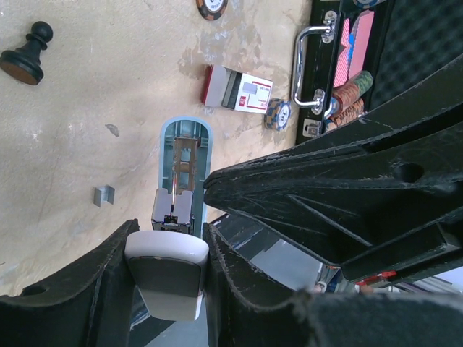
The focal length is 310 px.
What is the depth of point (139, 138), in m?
0.251
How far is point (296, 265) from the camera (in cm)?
70.0
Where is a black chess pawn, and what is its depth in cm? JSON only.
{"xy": [19, 61], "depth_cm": 15.2}
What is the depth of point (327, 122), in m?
0.477
